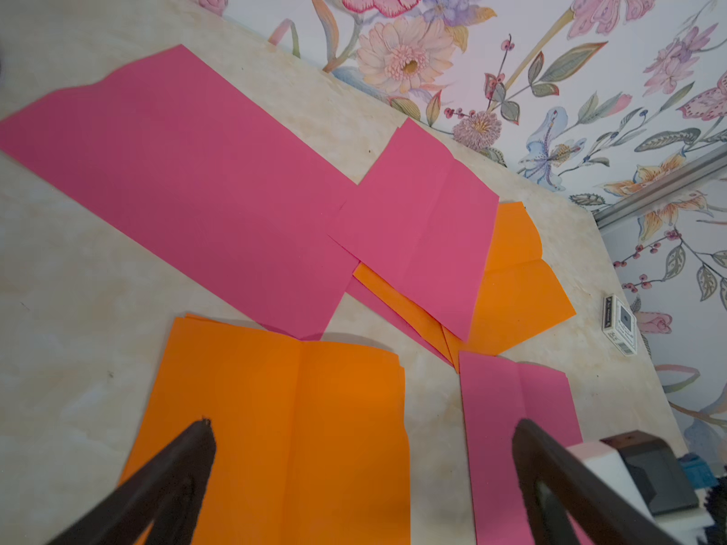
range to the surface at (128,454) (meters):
0.199
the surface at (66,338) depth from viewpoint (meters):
0.205
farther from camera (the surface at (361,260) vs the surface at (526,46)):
surface at (526,46)
